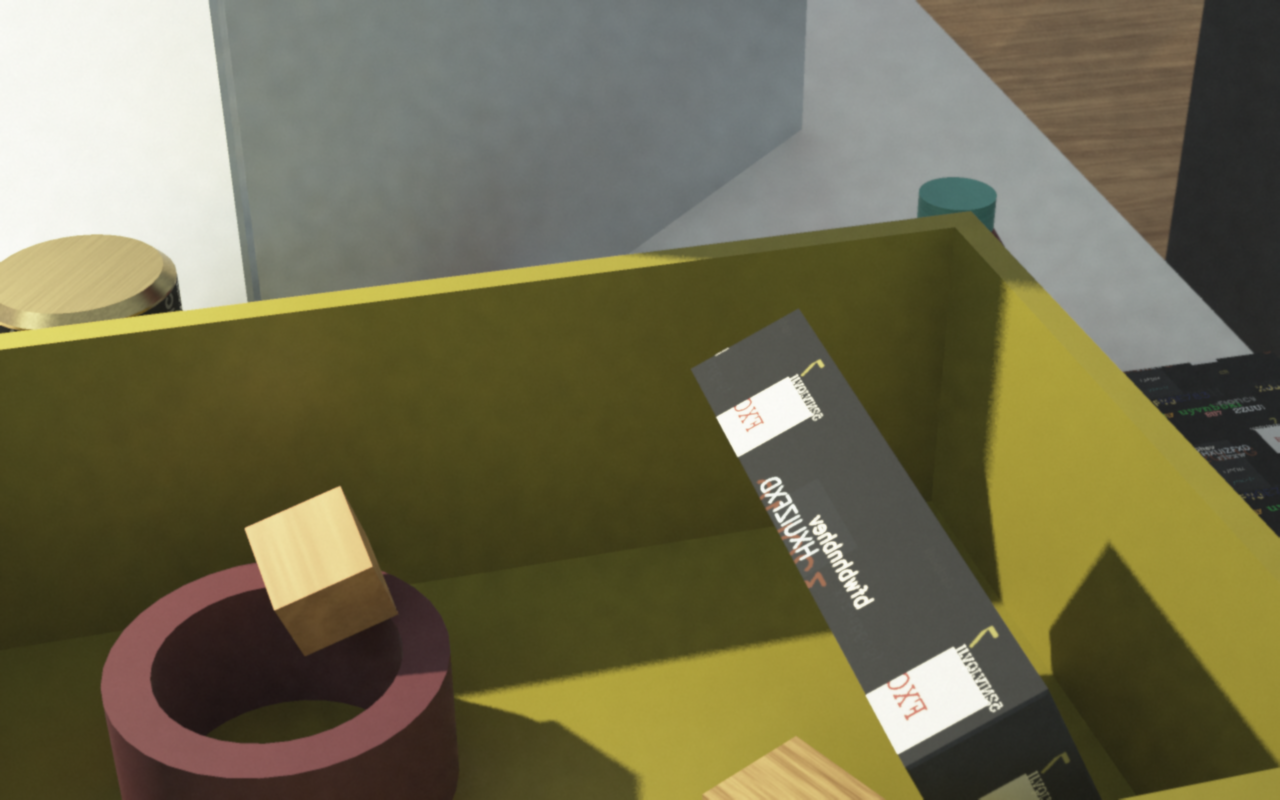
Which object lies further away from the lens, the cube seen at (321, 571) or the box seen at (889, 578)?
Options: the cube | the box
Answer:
the cube
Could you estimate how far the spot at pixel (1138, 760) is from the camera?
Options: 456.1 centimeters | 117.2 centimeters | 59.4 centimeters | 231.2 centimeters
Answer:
59.4 centimeters
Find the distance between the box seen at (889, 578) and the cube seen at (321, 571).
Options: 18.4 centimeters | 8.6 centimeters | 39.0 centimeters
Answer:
18.4 centimeters
